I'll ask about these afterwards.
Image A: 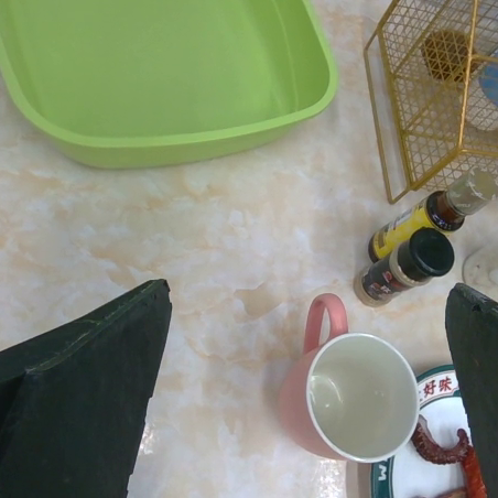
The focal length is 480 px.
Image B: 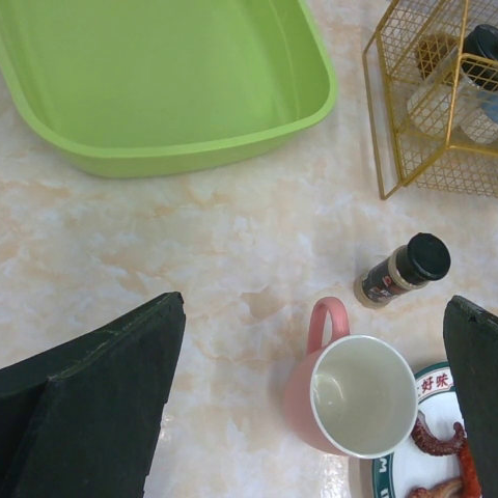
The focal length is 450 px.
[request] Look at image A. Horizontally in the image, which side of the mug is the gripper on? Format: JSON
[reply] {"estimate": "left"}
